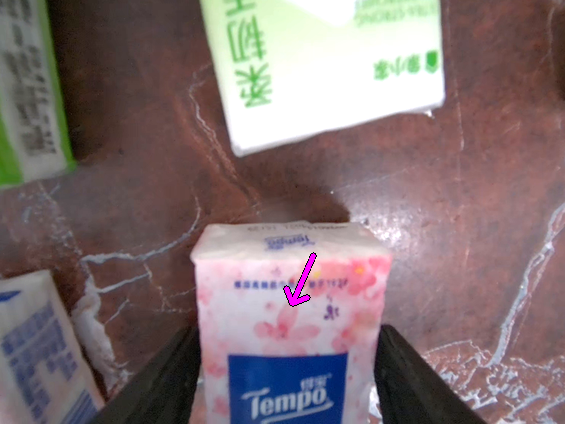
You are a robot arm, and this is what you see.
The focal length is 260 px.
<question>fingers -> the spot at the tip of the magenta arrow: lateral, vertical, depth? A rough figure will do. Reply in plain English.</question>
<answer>Head 0 cm to the right, 4 cm up and 2 cm back.</answer>
